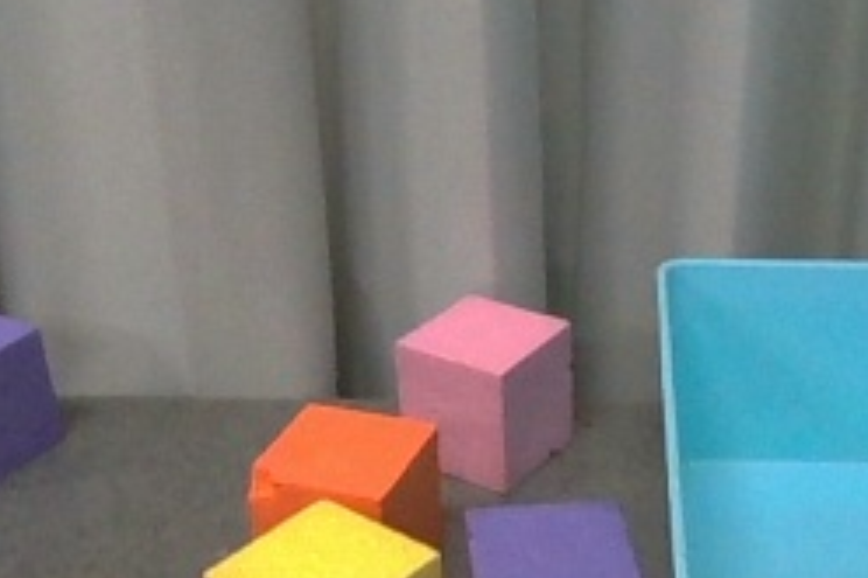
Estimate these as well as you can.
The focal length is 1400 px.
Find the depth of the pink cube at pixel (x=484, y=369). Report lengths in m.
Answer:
0.627 meters
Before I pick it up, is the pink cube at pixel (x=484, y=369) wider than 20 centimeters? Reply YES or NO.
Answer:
NO
